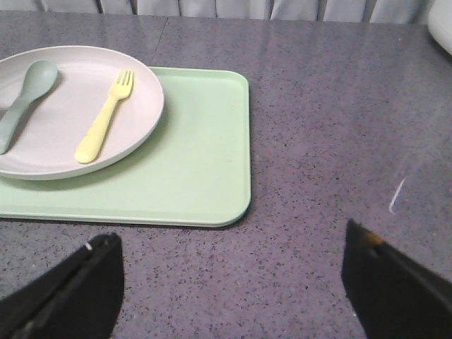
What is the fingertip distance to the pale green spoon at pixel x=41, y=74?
It measures 43.6 cm.
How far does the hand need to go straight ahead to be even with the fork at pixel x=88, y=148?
Estimated 26.4 cm.
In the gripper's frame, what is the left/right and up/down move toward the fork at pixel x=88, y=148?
Shift 15.3 cm to the left and 5.1 cm down.
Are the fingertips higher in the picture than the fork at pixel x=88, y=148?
No.
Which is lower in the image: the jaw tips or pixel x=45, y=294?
In the image, pixel x=45, y=294 appears lower than the jaw tips.
